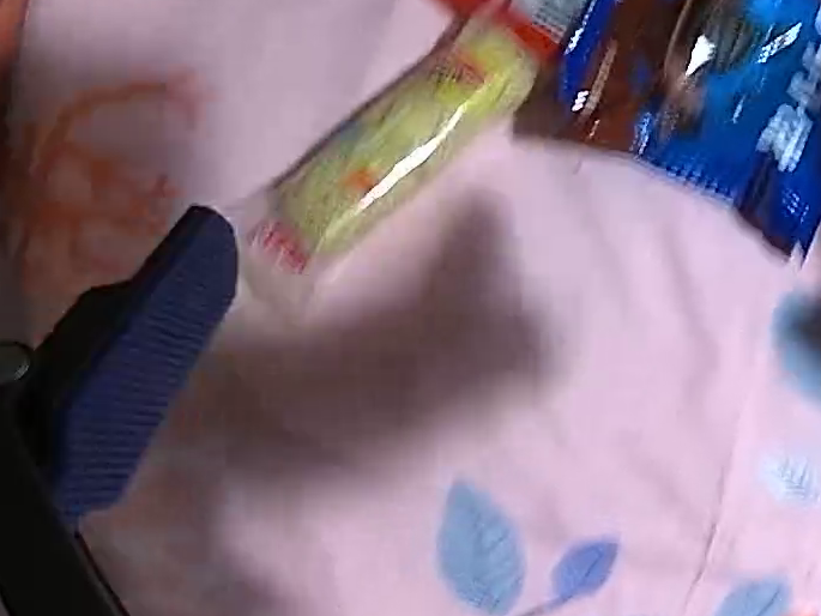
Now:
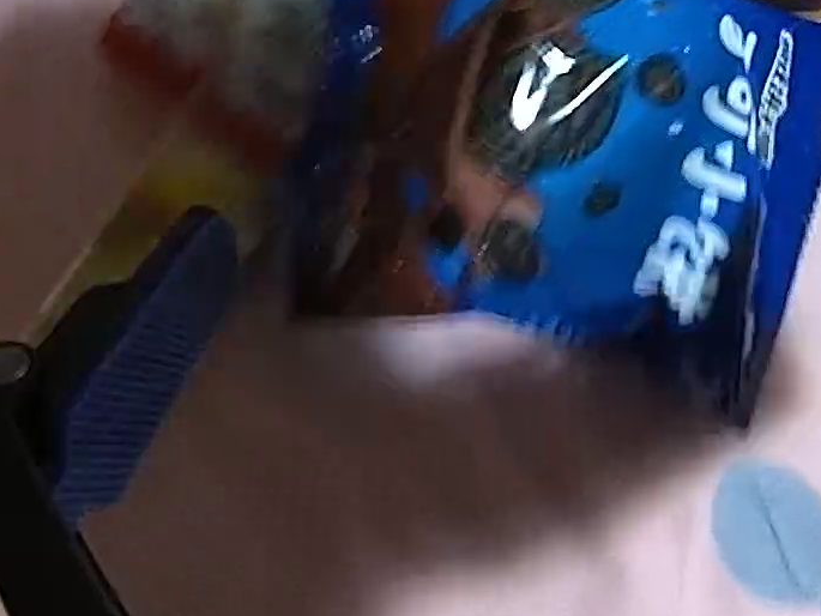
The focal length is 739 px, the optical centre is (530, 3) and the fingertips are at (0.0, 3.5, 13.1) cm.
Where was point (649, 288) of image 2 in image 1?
[764, 147]
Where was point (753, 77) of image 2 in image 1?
out of view
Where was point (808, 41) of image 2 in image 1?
out of view
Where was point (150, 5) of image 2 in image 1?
out of view
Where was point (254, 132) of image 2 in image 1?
[534, 31]
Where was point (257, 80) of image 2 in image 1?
[540, 2]
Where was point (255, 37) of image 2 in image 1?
out of view
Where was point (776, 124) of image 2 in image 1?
out of view
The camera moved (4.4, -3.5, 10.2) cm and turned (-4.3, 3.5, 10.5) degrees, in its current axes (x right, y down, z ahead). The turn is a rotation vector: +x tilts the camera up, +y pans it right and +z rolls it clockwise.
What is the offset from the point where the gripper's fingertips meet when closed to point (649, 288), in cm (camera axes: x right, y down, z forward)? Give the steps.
In image 1: (764, 147)
Lens distortion: large, but it mostly cancels out here
Without the rotation = (764, 147) rotated by (4.3, -3.5, -10.5) degrees = (730, 49)
Disparity in y = 49 − 288 = -239 px
Pixels from centre = 49 − 3 = 46 px
Depth = (focal length × move down − pixels from centre × move ahead) ÷ disparity = (739 × (-3.5) − 46 × 10.2) ÷ (-239) = (-2586.5 − 469.2) ÷ (-239) = -3055.7 ÷ (-239) = 12.8 cm
Right of the camera ≈ 2.2 cm
Down from the camera ≈ 5.3 cm
From the fingertips = (right, down, depth) − fingertips = (2.2, 5.3, 12.8) − (0.0, 3.5, 13.1) = (2.2, 1.8, -0.3) cm
Would closing now pinch that exact spot? maybe
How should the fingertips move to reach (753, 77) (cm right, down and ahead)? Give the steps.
In image 1: out of view, so can't triangulate
Depth by eye ≈ 14.6 cm
Right of the camera ≈ 4.6 cm
Down from the camera ≈ 1.5 cm
From the fingertips = (right, down, depth) − fingertips = (4.6, 1.5, 14.6) − (0.0, 3.5, 13.1) = (4.6, -2.0, 1.5) cm
Would closing now pinch that exact spot? no
